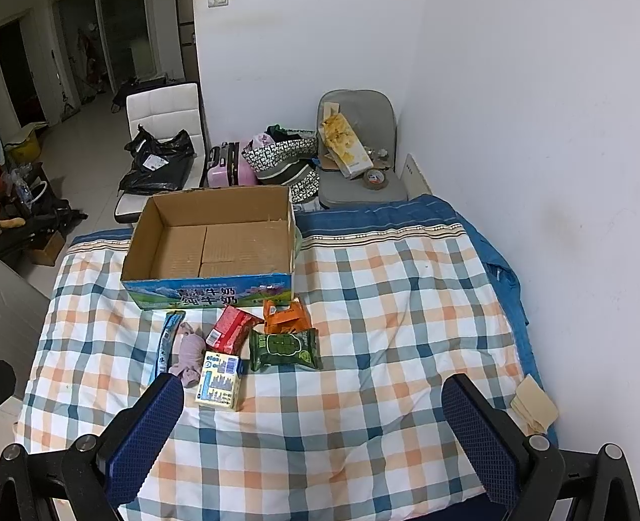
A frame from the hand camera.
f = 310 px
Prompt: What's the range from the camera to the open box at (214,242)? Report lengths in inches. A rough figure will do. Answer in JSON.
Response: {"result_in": 27}

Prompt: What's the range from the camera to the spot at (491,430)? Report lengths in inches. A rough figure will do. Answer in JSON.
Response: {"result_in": 3}

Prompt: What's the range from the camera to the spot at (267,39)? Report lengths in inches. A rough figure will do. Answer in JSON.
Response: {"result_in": 43}

